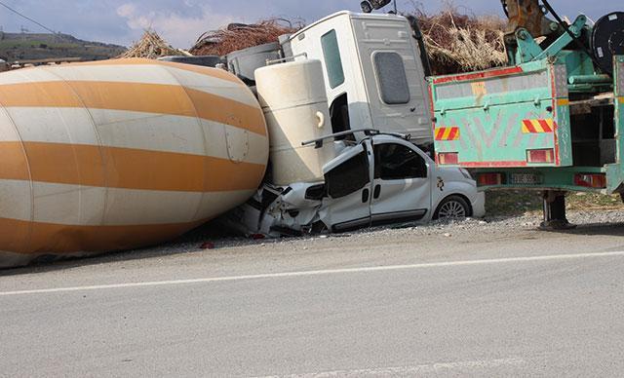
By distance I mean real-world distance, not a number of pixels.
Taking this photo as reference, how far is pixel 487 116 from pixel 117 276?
197 inches

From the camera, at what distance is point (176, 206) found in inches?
463

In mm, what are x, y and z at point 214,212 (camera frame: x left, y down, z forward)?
(1517, 370, 12523)

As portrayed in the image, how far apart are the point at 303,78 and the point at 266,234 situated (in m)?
2.53

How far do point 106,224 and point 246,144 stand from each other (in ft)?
8.22

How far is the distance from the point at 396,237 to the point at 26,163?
203 inches

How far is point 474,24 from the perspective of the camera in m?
21.8

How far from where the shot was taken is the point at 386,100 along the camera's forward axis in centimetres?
1465

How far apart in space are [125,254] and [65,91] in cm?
247

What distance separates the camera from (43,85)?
10867 mm

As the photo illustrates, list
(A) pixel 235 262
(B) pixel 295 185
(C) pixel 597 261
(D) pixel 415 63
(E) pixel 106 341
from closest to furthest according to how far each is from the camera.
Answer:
(E) pixel 106 341 < (C) pixel 597 261 < (A) pixel 235 262 < (B) pixel 295 185 < (D) pixel 415 63

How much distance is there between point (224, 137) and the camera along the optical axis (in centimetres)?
1212

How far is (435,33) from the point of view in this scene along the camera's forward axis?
21.2 m

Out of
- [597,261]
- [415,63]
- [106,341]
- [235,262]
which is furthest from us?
[415,63]

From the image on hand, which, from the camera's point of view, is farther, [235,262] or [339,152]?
[339,152]

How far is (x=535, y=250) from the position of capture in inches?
368

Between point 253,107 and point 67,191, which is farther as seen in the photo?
point 253,107

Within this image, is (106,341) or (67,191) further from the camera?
(67,191)

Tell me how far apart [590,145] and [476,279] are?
3.51 metres

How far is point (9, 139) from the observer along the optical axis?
1014cm

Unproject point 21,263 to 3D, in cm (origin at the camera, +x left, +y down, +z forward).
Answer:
(386, 99, 1075)

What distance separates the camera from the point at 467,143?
35.5 feet

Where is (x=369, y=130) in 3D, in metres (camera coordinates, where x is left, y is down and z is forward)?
(-0.94, -0.97, 13.36)
